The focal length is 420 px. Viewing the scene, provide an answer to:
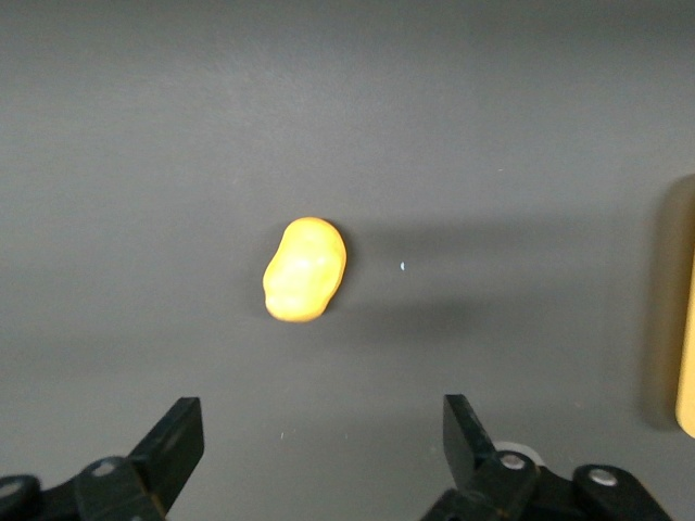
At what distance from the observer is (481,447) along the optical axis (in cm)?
11.6

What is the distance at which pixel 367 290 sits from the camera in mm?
402

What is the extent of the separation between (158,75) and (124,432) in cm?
35.5

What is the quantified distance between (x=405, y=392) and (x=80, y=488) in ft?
1.170

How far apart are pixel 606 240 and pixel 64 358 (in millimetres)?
540

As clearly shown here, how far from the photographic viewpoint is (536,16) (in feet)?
1.145

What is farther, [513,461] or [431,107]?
[431,107]

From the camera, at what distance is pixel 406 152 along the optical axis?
0.374 metres

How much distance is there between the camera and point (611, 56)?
0.355m

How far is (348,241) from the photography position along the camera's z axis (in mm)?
392

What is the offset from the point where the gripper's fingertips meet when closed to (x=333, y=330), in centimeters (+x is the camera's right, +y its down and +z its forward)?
(-0.6, 0.2, 24.7)

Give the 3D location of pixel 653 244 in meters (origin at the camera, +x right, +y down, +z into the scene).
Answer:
(0.283, -0.019, 0.390)

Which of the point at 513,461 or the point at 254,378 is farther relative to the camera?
the point at 254,378

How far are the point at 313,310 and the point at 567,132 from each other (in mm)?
273

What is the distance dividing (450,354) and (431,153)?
0.194m

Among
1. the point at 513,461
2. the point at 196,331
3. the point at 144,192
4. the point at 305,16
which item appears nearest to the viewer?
the point at 513,461

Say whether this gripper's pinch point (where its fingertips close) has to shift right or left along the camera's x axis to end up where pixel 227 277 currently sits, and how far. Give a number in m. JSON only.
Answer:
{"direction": "left", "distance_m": 0.107}

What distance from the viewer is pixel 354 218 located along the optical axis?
15.26 inches

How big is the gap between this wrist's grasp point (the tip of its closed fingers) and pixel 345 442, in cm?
30.1

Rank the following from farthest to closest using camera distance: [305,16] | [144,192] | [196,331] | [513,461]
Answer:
[196,331]
[144,192]
[305,16]
[513,461]

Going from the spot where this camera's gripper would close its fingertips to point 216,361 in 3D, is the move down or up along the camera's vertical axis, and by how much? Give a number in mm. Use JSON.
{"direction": "down", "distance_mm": 35}

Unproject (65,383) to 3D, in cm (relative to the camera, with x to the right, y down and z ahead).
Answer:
(-29.1, 12.1, 42.5)

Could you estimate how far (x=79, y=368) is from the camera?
1.383ft

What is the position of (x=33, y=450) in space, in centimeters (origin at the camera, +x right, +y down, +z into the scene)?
(-33.7, 19.7, 44.3)

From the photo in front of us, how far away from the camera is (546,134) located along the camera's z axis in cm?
36.9

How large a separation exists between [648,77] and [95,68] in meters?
0.477

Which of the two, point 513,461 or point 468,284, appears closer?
point 513,461
